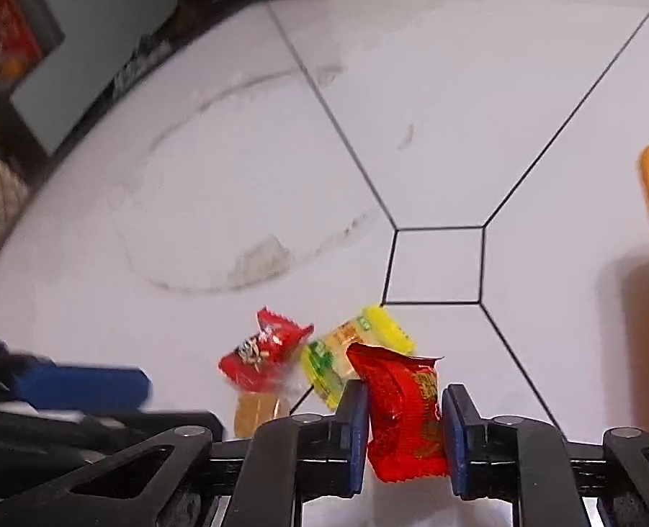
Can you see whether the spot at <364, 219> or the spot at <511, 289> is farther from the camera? the spot at <364, 219>
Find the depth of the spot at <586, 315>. 20.9 centimetres
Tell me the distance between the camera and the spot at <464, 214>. 26.5 centimetres
